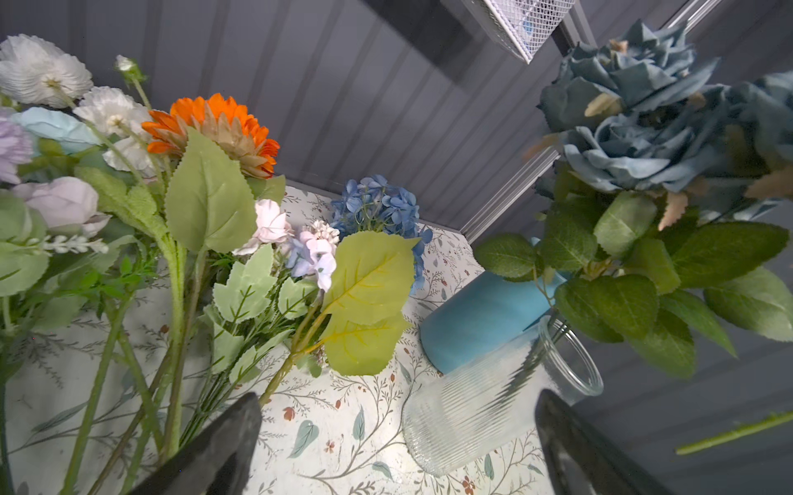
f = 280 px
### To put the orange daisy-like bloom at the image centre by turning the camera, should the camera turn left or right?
left

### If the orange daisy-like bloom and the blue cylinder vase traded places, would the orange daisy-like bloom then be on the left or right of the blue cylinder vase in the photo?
right

